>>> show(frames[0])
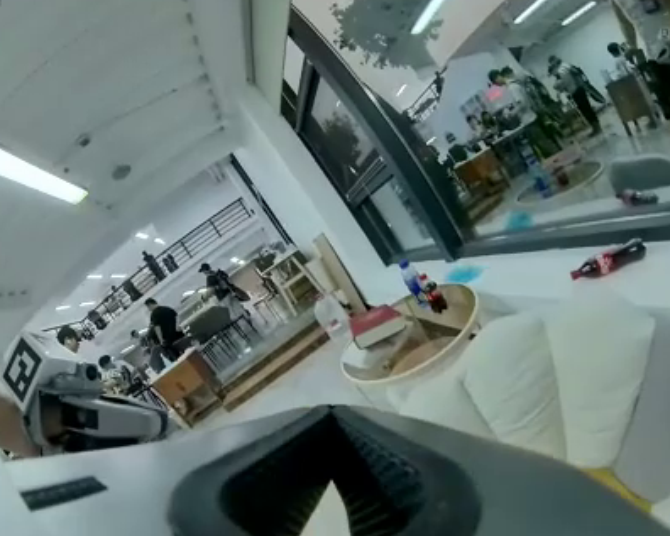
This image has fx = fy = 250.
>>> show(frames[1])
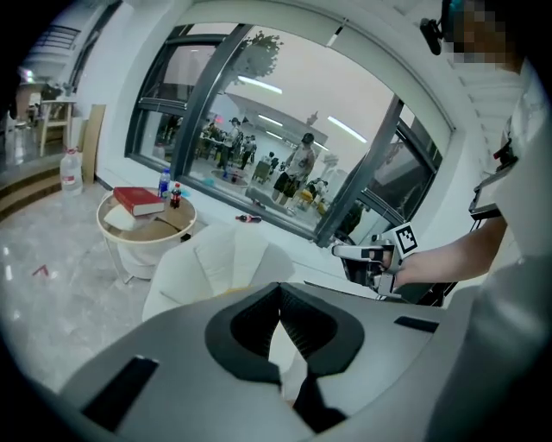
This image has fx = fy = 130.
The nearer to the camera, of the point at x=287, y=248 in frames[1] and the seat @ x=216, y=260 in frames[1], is the seat @ x=216, y=260 in frames[1].
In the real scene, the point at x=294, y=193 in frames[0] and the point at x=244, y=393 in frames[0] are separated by 6.3 feet, point to point.
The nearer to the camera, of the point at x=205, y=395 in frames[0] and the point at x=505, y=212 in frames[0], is the point at x=505, y=212 in frames[0].
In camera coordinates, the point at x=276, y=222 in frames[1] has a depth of 3.4 feet.
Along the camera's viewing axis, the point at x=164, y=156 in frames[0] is 7.3 feet out.
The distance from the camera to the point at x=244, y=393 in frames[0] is 7.3 feet.
